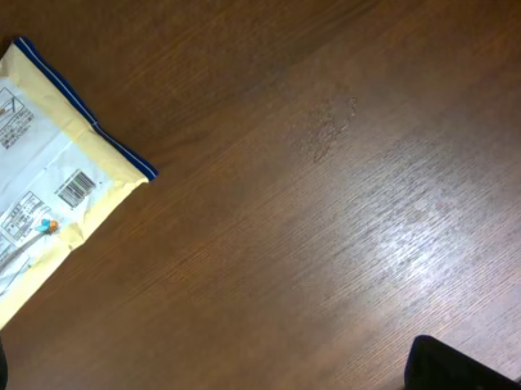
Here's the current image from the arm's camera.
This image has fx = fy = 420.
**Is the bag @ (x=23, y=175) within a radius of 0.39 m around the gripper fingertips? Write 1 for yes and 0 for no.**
1

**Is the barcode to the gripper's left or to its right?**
Left

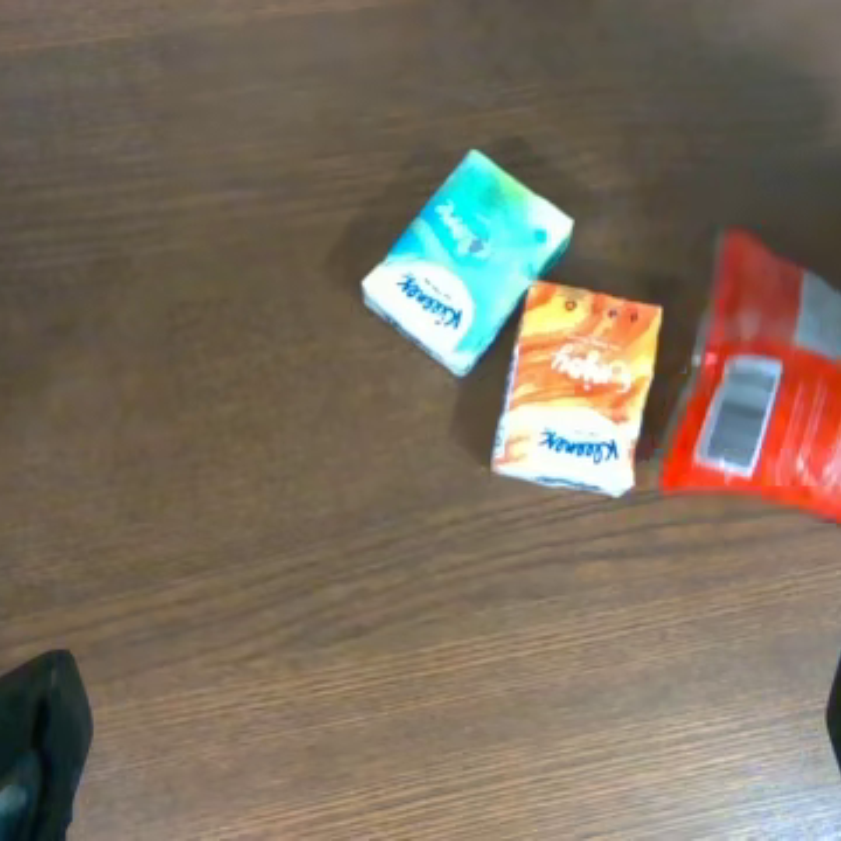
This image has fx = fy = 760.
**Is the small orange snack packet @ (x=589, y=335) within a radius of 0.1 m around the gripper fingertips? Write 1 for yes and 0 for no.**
0

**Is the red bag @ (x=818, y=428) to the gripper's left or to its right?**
Right

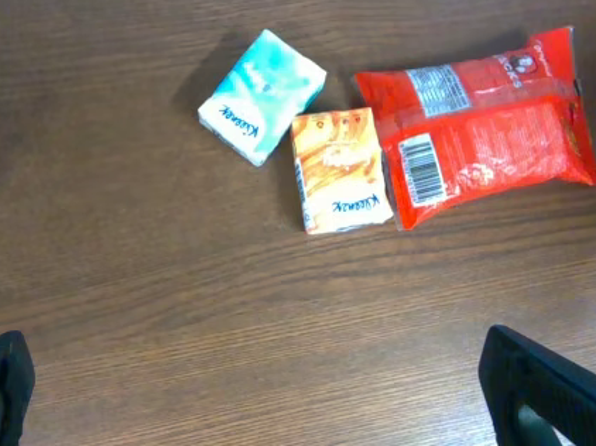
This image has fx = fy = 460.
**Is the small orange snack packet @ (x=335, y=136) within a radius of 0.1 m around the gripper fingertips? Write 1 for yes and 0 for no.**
0

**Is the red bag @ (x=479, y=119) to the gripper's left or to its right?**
Right

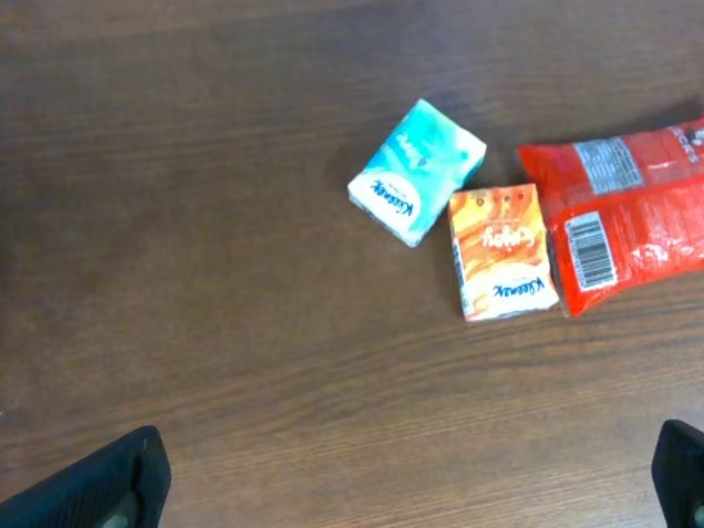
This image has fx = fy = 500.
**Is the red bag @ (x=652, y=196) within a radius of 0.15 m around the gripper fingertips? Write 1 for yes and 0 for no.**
0

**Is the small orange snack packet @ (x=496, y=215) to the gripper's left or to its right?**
Right

